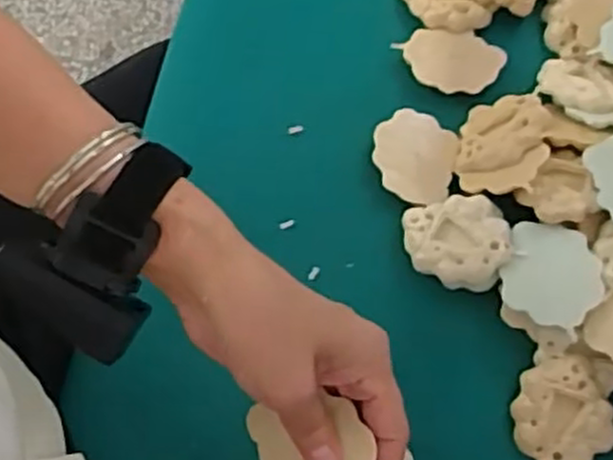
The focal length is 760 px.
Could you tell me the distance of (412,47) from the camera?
0.53 meters

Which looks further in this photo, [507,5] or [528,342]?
[507,5]

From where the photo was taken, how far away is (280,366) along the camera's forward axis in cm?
30.5

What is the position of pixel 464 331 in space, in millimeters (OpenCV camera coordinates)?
(97, 62, 466)

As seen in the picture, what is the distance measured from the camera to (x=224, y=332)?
1.016ft

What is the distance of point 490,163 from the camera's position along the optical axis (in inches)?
18.89

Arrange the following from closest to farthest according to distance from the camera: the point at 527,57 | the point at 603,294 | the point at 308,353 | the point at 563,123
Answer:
the point at 308,353
the point at 603,294
the point at 563,123
the point at 527,57

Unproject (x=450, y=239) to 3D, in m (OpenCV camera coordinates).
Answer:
(0.089, 0.006, 0.466)

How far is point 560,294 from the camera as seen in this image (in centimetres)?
44.1

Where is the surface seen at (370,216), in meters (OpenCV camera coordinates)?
(0.041, -0.009, 0.487)

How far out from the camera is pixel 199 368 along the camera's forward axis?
45.7 centimetres

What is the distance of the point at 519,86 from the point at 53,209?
0.34 m

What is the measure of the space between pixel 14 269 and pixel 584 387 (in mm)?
317

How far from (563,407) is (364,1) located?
1.012 ft

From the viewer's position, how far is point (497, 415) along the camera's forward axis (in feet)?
1.48

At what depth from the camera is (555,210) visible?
0.46 metres

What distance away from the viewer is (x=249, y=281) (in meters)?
0.30

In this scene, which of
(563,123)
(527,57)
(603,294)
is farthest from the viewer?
(527,57)

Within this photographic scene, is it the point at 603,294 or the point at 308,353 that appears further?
the point at 603,294

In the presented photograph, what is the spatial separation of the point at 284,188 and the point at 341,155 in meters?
0.04

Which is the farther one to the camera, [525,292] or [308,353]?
[525,292]

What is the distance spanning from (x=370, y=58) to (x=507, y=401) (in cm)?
24.5

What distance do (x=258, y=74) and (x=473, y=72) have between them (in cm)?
14.7
